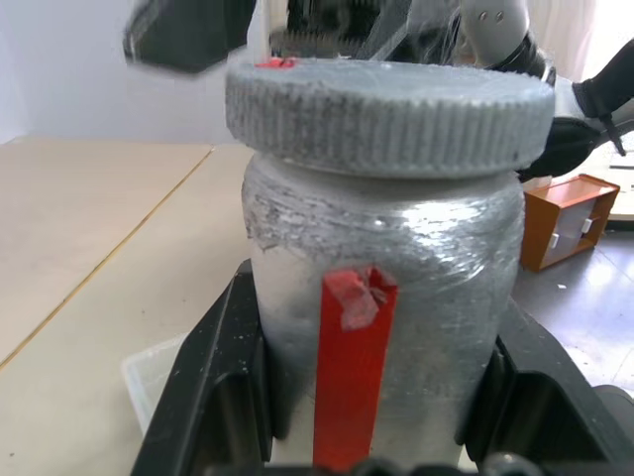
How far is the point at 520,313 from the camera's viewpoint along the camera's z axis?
0.069m

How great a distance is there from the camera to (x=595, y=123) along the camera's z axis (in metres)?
0.321

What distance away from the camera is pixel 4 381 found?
26.1 centimetres

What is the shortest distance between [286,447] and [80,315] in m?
0.312

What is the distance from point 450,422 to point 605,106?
13.94 inches

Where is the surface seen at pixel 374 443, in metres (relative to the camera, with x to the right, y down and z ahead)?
(0.010, 0.034, 0.065)

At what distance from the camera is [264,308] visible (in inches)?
2.49

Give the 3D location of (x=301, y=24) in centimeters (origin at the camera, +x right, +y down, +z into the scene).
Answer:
(-0.5, -7.3, 13.1)

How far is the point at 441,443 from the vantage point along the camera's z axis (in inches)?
2.63

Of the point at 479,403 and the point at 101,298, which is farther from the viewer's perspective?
the point at 101,298

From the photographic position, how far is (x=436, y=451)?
0.220 feet

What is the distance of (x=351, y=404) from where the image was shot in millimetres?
60

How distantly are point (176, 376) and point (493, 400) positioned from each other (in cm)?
5.0

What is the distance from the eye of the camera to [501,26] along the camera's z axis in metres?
0.253

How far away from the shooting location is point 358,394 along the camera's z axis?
0.194 feet

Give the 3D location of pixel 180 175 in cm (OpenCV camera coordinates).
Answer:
(-20.3, -9.6, 57.8)

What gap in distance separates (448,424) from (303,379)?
2.6 cm

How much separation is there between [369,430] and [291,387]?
0.014m

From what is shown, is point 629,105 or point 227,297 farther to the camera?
point 629,105

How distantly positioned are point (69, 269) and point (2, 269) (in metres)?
0.066
